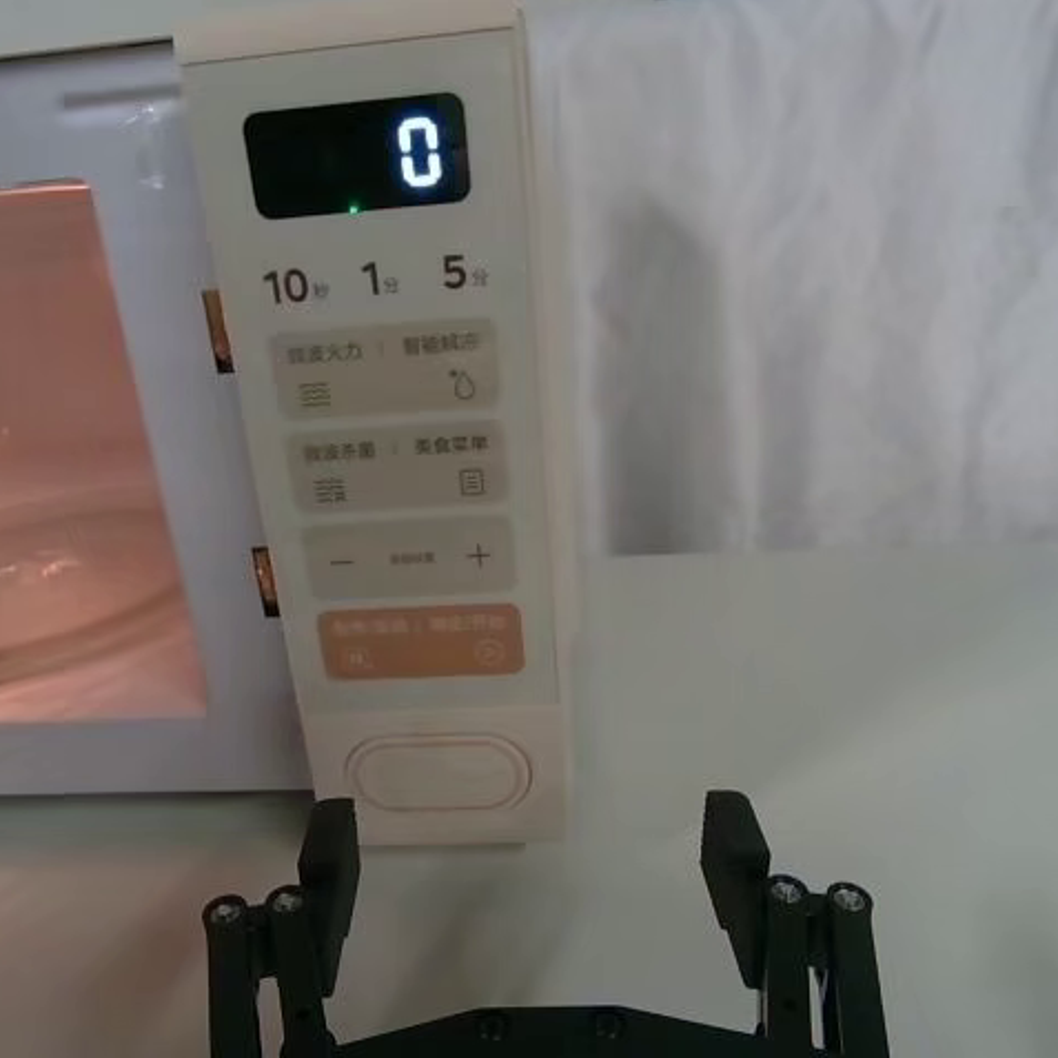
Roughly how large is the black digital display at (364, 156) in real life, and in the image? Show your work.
Physical size ≈ 5.1 cm
Edges: (252, 168), (466, 146)
Size in the image = √((466 − 252)² + (168 − 146)²) = 215 px
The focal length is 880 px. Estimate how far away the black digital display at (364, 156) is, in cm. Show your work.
Distance from the camera = focal length × physical size ÷ size in the image = 880 × 5.1 ÷ 215 = 20.9 cm
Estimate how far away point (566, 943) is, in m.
0.259
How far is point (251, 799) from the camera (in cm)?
32.7
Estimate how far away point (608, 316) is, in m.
0.543
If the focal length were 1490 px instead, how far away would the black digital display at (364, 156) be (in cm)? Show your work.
Distance from the camera = focal length × physical size ÷ size in the image = 1490 × 5.1 ÷ 215 = 35.3 cm
